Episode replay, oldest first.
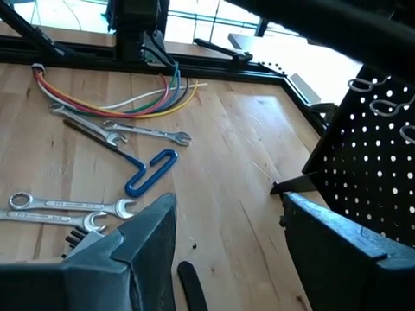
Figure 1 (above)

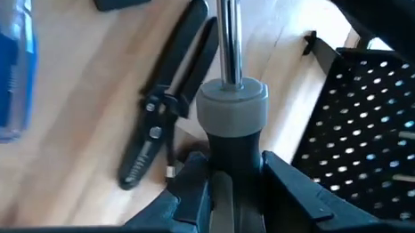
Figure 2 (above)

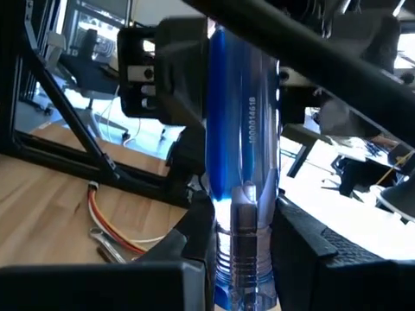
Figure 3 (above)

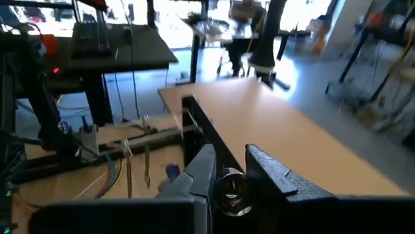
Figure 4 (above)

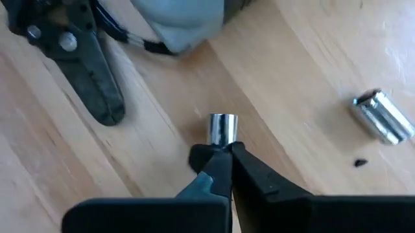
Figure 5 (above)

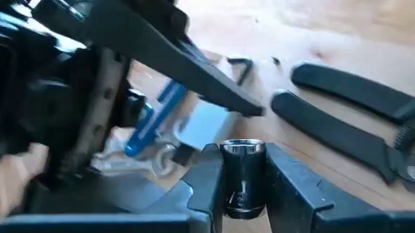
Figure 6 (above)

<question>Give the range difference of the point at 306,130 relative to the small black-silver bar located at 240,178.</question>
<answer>8.5 centimeters.</answer>
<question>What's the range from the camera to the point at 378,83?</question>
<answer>15.9 centimeters.</answer>
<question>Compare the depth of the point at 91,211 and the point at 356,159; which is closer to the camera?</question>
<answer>The point at 91,211.</answer>
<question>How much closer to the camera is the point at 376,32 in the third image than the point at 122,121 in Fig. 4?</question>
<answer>78.3 centimeters.</answer>
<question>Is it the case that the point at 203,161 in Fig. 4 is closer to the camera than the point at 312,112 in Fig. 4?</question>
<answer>Yes.</answer>
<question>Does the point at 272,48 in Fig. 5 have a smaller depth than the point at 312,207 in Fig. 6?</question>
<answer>No.</answer>
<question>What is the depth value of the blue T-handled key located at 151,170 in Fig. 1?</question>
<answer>39.5 centimeters.</answer>
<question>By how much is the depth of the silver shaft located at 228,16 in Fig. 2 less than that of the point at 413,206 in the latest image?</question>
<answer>5.8 centimeters.</answer>
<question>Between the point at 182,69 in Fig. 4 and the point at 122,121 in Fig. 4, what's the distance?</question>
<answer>227.5 centimeters.</answer>
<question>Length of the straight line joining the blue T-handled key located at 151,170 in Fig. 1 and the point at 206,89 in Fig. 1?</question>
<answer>27.2 centimeters.</answer>
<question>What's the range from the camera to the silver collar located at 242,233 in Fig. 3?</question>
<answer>8.8 centimeters.</answer>
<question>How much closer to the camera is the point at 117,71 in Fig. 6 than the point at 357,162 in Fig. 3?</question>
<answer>209.2 centimeters.</answer>
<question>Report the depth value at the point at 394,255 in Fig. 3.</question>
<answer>90.7 centimeters.</answer>
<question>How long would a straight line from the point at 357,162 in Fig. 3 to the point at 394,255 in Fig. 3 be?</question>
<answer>148.3 centimeters.</answer>
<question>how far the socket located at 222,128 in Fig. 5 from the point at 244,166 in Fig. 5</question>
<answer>3.1 centimeters.</answer>
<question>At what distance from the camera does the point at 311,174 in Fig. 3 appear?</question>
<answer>307.6 centimeters.</answer>
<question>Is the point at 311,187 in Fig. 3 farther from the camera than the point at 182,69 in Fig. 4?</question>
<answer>No.</answer>
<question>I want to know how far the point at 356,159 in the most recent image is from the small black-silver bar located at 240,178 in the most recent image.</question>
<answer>9.7 centimeters.</answer>
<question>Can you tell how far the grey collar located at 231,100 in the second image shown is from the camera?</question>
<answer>7.9 centimeters.</answer>
